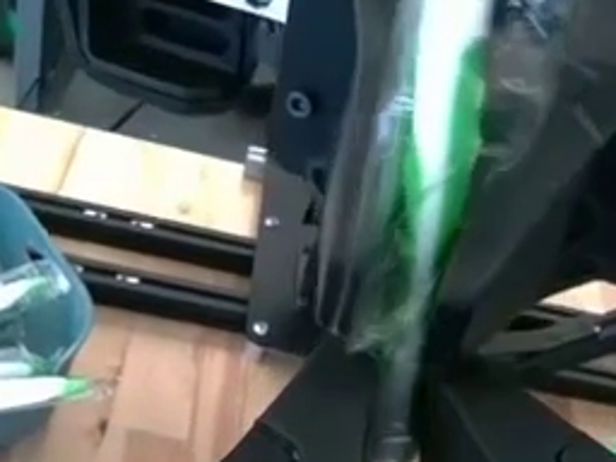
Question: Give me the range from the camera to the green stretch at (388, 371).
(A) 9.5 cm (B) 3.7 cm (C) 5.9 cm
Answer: (A)

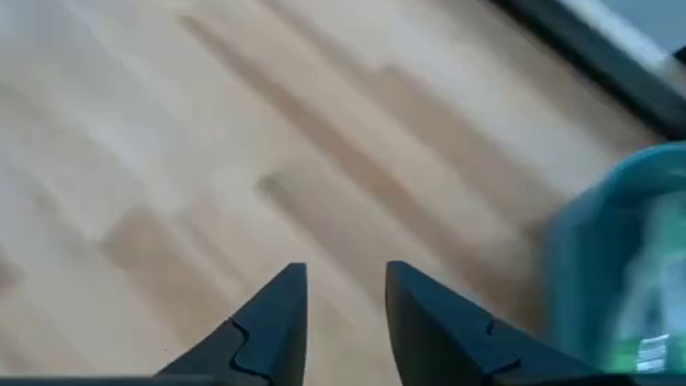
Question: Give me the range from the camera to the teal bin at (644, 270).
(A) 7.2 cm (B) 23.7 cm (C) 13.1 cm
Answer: (B)

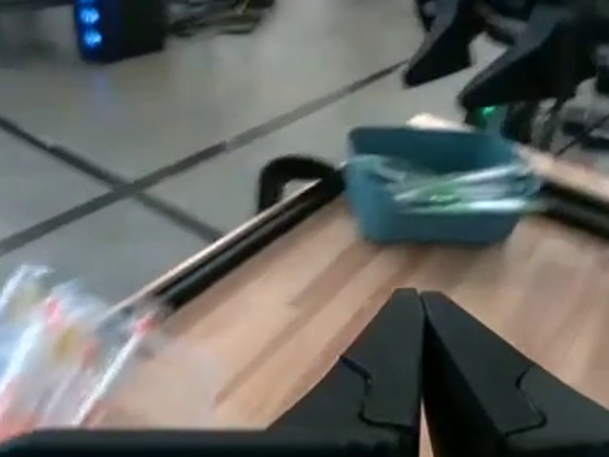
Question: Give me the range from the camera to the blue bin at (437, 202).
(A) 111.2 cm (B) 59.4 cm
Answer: (B)

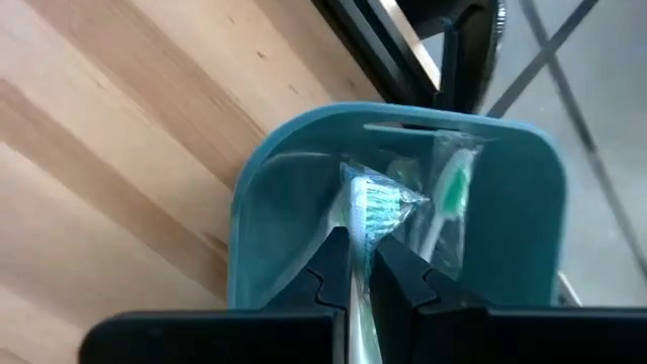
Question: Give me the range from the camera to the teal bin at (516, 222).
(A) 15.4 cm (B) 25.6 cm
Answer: (A)

